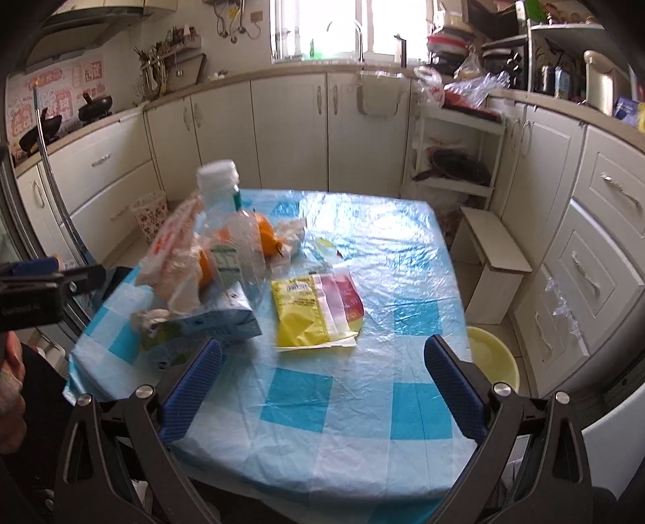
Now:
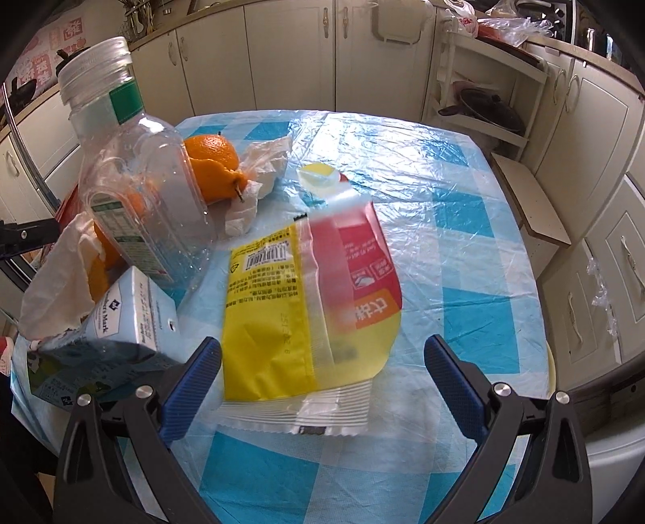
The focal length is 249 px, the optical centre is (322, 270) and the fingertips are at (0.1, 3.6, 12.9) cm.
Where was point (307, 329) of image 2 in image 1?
[322, 319]
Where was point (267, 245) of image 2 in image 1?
[297, 282]
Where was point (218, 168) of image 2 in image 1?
[269, 236]
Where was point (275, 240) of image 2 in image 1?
[301, 281]
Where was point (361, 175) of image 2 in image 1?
[348, 241]
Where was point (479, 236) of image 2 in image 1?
[419, 270]
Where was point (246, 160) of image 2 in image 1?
[277, 231]
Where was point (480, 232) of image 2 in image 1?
[421, 267]
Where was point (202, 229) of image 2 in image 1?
[263, 269]
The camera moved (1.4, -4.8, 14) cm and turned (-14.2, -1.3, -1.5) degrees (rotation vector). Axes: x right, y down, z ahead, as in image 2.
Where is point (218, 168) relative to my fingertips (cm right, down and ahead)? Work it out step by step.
In image 1: (269, 236)
Lens distortion: too large to triangulate
Estimated depth ≈ 15.5 cm
Right of the camera ≈ -7.4 cm
Down from the camera ≈ -7.2 cm
From the fingertips = (right, down, depth) − fingertips = (-7.4, -7.2, 15.5) − (0.1, 3.6, 12.9) = (-7.5, -10.8, 2.6) cm
If I closed now, would that point be between the fingertips? no
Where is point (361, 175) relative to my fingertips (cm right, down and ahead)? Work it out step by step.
In image 1: (348, 241)
Lens distortion: small
Without the rotation = (348, 241) rotated by (14.2, 1.3, 1.5) degrees = (357, 176)
Shift in x = 357 − 361 = -4 px, too small to triangulate
Estimated depth ≈ 21.4 cm
Right of the camera ≈ 3.5 cm
Down from the camera ≈ -8.6 cm
From the fingertips = (right, down, depth) − fingertips = (3.5, -8.6, 21.4) − (0.1, 3.6, 12.9) = (3.4, -12.2, 8.5) cm
If I closed now, would that point be between the fingertips? no
